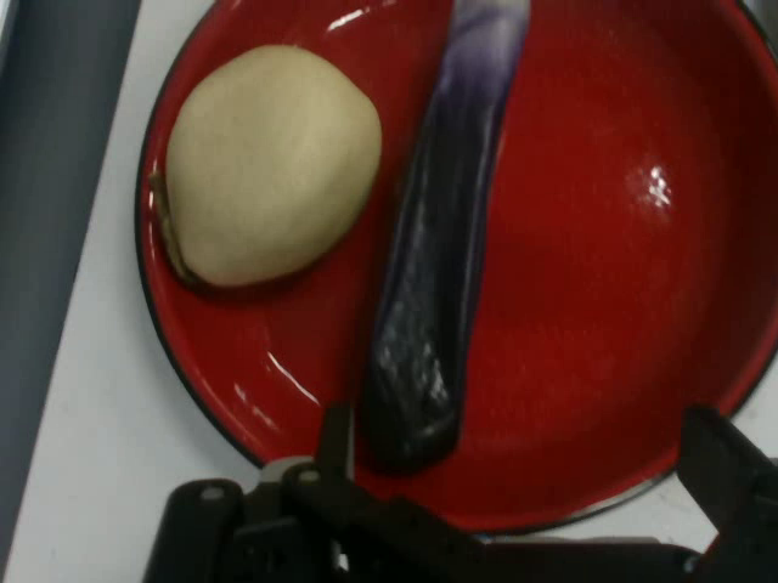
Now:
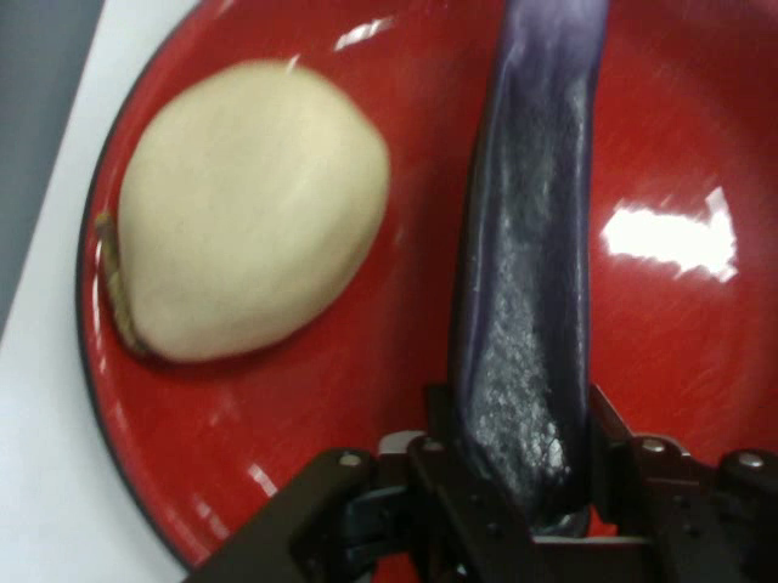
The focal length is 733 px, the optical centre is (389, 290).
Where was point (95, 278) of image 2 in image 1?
[150, 223]
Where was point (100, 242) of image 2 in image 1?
[152, 194]
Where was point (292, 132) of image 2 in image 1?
[297, 103]
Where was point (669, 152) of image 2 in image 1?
[619, 102]
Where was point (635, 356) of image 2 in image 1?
[588, 275]
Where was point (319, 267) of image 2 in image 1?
[324, 210]
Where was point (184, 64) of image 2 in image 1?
[211, 49]
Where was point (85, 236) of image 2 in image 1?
[141, 189]
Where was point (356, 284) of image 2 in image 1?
[360, 224]
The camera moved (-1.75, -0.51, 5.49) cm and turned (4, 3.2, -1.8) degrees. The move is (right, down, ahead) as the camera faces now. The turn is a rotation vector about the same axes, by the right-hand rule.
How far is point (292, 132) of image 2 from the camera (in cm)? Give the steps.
Match in image 1: (297, 103)
Lens distortion: small
Without the rotation = (297, 103) rotated by (-4, -3.2, 1.8) degrees = (262, 152)
Parallax in x = 262 − 292 = -30 px
Pixels from centre = 262 − 389 = -127 px
Depth = (focal length × move right − pixels from centre × move ahead) ÷ parallax = (733 × (-1.75) − (-127) × 5.49) ÷ (-30) = (-1282.75 − (-697.23)) ÷ (-30) = -585.52 ÷ (-30) = 19.5 cm
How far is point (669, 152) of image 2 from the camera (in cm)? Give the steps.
Match in image 1: (619, 102)
Lens distortion: small
Without the rotation = (619, 102) rotated by (-4, -3.2, 1.8) degrees = (577, 165)
Parallax in x = 577 − 669 = -92 px
Pixels from centre = 577 − 389 = 188 px
Depth = (focal length × move right − pixels from centre × move ahead) ÷ parallax = (733 × (-1.75) − 188 × 5.49) ÷ (-92) = (-1282.75 − 1032.12) ÷ (-92) = -2314.87 ÷ (-92) = 25.2 cm
